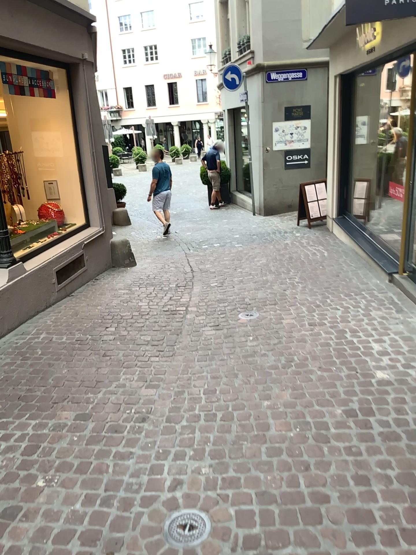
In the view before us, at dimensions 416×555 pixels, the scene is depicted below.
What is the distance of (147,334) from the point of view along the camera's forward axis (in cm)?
423

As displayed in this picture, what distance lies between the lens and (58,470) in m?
2.38

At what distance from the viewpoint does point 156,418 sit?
2828 millimetres

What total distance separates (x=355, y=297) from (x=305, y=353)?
1.42m

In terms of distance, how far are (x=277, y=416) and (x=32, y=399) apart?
164 centimetres

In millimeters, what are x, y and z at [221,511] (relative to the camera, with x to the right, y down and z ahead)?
(62, 1068, 2049)

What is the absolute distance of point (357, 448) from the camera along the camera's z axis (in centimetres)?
240

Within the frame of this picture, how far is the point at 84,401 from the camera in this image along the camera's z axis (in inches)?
120

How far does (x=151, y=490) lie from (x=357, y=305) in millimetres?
2946

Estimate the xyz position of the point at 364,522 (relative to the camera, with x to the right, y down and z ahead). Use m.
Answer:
(0.66, 1.05, 1.93)

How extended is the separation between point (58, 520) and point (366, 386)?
6.52 feet

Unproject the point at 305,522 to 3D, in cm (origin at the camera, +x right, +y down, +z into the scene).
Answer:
(42, 106, 195)

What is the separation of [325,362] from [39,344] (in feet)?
7.96

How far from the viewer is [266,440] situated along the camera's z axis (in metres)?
2.53

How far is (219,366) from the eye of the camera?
11.5ft

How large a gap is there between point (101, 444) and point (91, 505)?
0.46 meters

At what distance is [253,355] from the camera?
3639 millimetres

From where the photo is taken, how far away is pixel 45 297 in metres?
4.85
